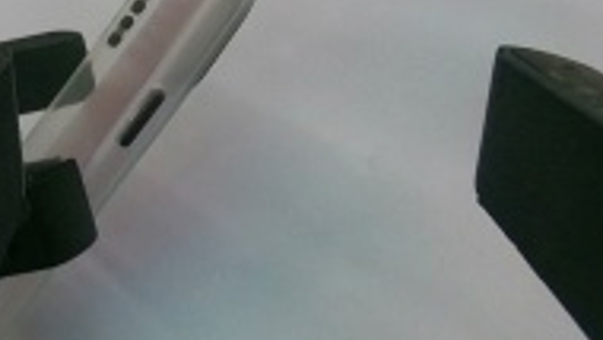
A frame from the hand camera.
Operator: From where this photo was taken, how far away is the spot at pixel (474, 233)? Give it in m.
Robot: 0.227
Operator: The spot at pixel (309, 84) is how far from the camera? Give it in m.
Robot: 0.273
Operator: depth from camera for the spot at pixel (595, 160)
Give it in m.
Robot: 0.086
